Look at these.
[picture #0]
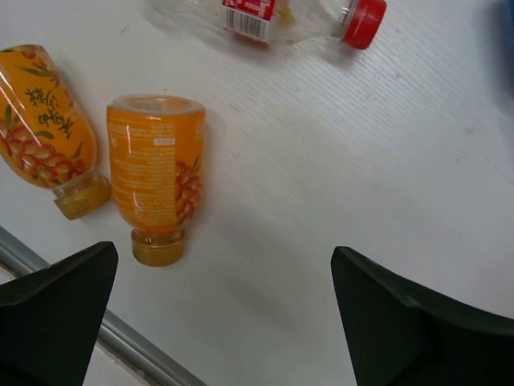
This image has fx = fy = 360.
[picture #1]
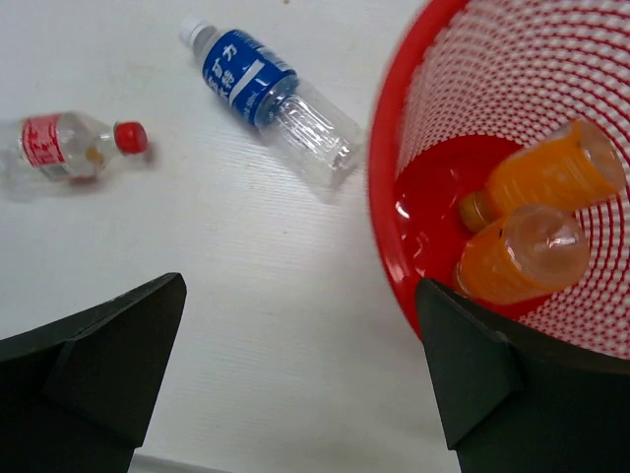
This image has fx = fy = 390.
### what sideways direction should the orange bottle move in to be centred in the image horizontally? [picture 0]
Right.

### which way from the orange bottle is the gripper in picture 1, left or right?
Left.

